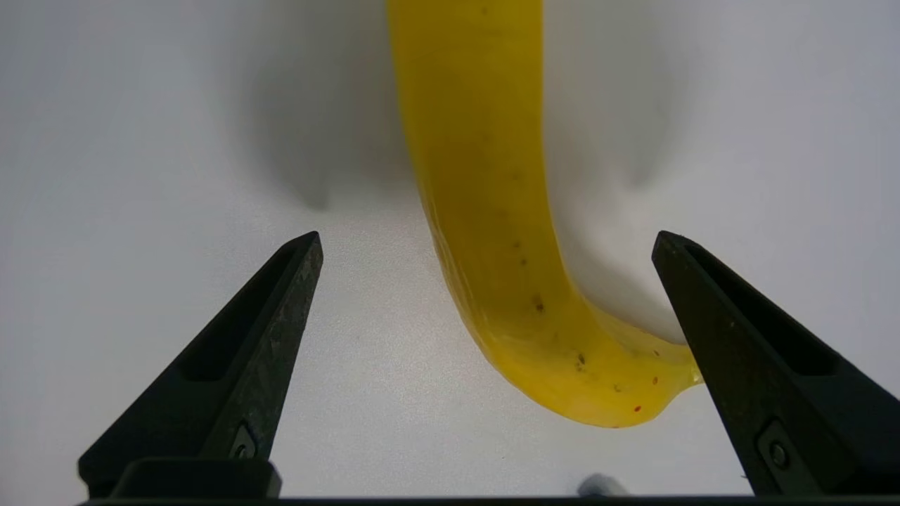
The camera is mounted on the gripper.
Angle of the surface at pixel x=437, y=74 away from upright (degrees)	72 degrees
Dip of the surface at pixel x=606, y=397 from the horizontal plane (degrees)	10 degrees
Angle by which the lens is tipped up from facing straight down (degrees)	21 degrees
